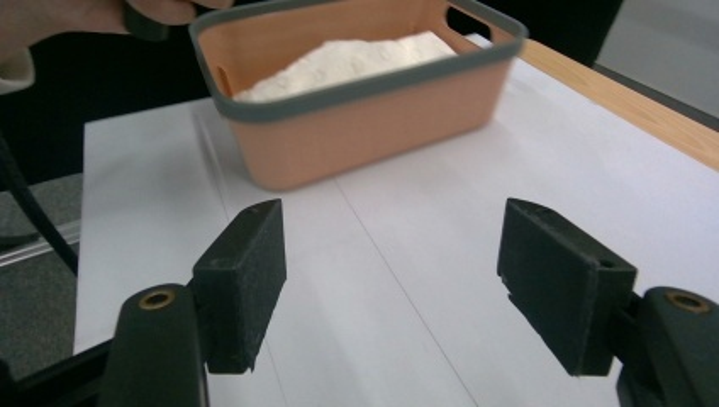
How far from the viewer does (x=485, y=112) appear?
0.35 meters

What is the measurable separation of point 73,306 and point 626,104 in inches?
49.69

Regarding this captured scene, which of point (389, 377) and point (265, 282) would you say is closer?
point (265, 282)

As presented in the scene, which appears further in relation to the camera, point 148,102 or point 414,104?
point 148,102

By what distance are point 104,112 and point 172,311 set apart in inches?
45.30

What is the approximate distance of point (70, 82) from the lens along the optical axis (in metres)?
0.90

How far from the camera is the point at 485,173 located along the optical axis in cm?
32.0

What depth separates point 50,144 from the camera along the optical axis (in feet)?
3.31

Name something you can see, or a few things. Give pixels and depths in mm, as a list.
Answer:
- basket (365,128): 293 mm

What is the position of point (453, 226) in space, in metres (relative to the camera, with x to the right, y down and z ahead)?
(0.072, 0.018, 0.280)

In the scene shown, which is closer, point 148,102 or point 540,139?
point 540,139

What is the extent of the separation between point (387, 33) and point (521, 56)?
0.20 m

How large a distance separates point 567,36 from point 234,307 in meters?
1.56

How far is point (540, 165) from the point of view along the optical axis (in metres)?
0.33

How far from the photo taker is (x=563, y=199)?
11.69 inches

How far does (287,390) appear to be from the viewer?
0.668 ft

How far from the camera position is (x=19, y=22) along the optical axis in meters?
0.21

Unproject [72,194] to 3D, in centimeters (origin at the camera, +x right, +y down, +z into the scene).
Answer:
(-98.3, -2.9, 125.4)
